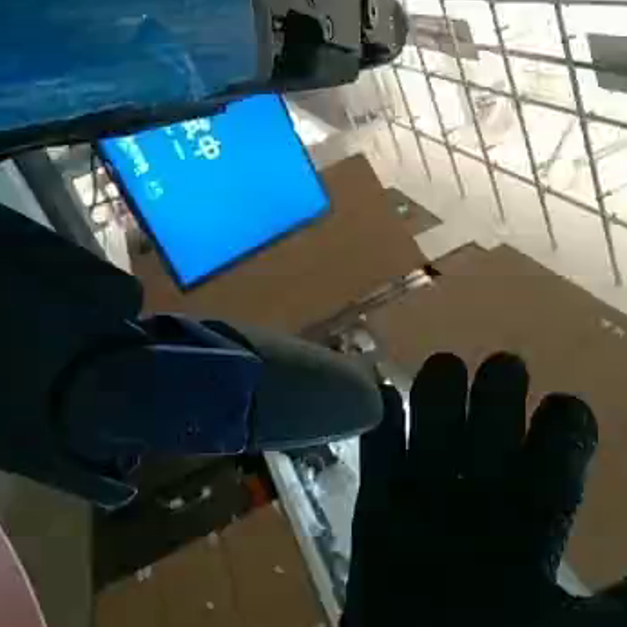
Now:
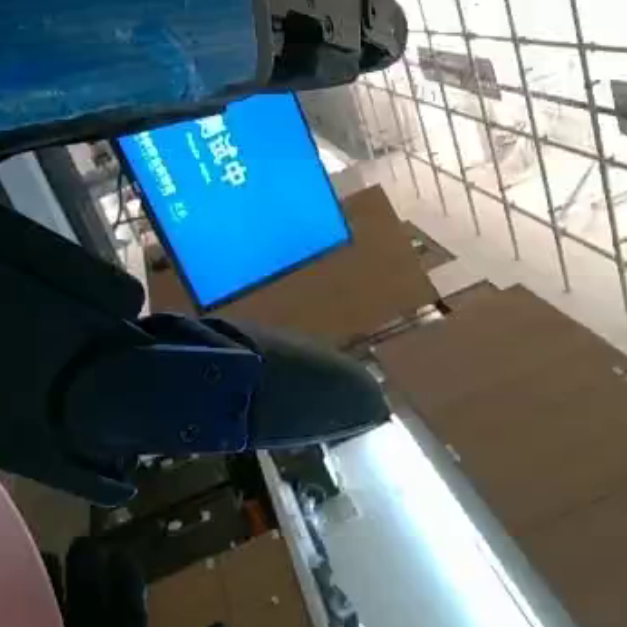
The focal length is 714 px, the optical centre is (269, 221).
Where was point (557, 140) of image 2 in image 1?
[536, 98]
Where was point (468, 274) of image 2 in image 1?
[454, 237]
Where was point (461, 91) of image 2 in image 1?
[438, 54]
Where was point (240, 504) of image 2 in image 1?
[239, 479]
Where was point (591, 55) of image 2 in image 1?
[566, 9]
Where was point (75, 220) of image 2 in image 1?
[47, 204]
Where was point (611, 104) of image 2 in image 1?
[588, 58]
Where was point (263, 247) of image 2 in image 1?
[243, 221]
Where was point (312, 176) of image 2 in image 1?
[289, 149]
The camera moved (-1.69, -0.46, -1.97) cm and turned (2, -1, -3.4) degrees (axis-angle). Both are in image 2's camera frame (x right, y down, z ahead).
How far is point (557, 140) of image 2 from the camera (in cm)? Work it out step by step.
Same point in image 1: (536, 98)
Lens distortion: small
Without the rotation = (536, 98) rotated by (-2, 1, 3.4) degrees = (555, 139)
Parallax in x = 555 - 557 = -2 px, too small to triangulate
Estimated depth ~ 403.2 cm
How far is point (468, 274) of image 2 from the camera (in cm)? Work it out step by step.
Same point in image 1: (454, 237)
Lens distortion: small
Without the rotation = (454, 237) rotated by (-2, 1, 3.4) degrees = (466, 273)
Parallax in x = 466 - 468 = -2 px, too small to triangulate
Estimated depth ~ 439.0 cm
